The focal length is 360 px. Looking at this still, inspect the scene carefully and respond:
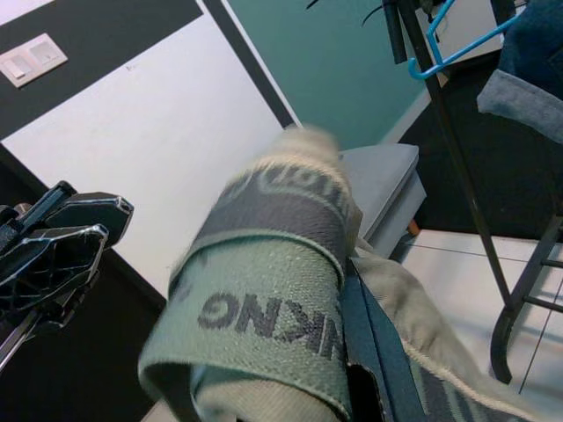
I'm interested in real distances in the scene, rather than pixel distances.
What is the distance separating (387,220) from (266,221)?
0.92 metres

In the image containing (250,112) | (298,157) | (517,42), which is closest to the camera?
(298,157)

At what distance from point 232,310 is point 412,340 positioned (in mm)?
73

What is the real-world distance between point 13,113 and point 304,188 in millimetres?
1068

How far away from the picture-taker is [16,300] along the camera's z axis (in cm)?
16.5

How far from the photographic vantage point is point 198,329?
2.53 inches

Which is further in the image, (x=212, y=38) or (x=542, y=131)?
(x=212, y=38)

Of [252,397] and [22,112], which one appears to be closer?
[252,397]

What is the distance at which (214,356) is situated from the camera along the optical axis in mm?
59

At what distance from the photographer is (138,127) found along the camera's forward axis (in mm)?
1027

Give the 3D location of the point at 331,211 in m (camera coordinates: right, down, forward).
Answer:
(0.012, 0.001, 0.085)

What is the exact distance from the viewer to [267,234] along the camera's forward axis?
7.1cm

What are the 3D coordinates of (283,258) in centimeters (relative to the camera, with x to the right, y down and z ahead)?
(0.0, 1.0, 6.8)

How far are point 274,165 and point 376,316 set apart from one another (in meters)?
0.04

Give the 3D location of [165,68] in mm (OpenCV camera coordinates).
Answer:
(-348, -412, 1058)

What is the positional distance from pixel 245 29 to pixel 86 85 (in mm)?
543

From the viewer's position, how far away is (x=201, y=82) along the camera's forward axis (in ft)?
3.66

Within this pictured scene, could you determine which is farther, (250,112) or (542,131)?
(250,112)

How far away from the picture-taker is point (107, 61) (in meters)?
0.98

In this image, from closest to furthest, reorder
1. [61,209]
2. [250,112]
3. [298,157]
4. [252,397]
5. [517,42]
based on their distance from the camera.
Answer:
[252,397] → [298,157] → [61,209] → [517,42] → [250,112]

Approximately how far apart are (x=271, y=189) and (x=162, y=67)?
1111mm

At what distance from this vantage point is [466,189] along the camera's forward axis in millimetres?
572

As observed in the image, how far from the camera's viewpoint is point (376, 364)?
0.219ft
